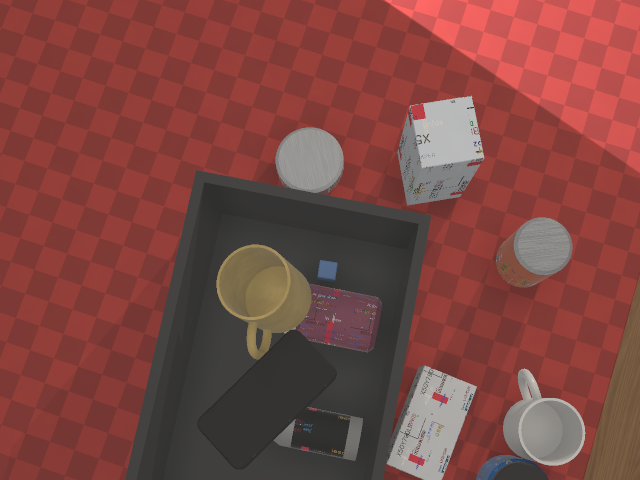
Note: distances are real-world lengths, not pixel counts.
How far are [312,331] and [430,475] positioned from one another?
211 mm

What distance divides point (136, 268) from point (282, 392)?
0.277m

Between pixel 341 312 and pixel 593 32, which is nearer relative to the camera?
pixel 341 312

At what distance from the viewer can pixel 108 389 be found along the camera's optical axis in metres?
1.129

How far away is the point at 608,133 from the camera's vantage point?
1.179 meters

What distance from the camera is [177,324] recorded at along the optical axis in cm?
100.4

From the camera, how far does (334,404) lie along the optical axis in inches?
44.10

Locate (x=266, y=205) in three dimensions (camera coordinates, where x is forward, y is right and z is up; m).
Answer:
(1.056, -0.061, 0.040)

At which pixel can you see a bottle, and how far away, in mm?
(323, 433), 1065 mm

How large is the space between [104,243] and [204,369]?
0.205 metres

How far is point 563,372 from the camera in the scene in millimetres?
1127

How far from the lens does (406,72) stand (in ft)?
3.924

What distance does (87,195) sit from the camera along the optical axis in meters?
1.172

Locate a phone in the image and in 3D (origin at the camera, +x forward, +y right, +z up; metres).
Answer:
(266,399), at (1.002, -0.058, -0.174)

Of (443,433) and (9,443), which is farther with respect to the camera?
(9,443)

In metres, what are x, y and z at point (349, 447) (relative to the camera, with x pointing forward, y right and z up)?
(1.064, 0.034, -0.240)

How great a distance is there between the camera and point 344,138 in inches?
46.51

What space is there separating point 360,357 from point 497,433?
18.9 cm

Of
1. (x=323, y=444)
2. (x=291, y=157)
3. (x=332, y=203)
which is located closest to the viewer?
(x=332, y=203)
